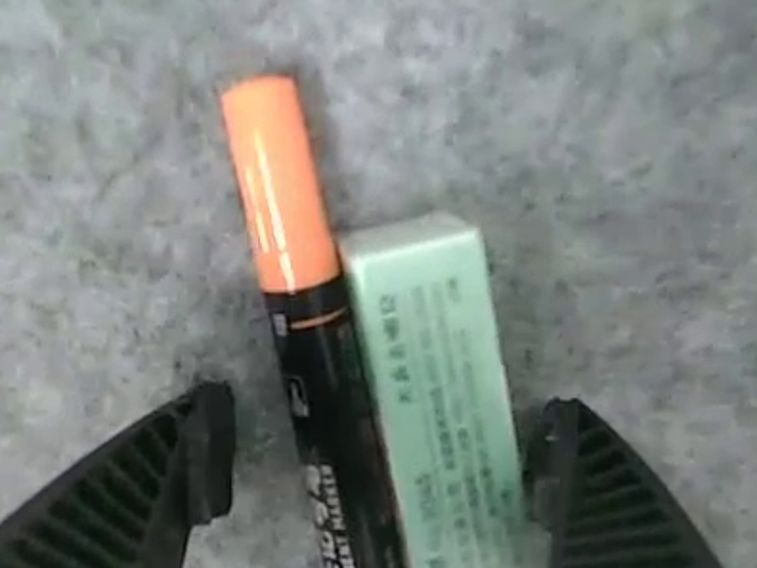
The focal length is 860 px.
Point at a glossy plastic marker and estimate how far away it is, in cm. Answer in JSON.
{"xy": [266, 129], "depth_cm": 10.9}
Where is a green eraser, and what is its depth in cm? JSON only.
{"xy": [419, 272], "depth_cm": 10.7}
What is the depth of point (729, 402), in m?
0.124
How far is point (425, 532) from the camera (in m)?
0.114
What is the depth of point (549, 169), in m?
0.116
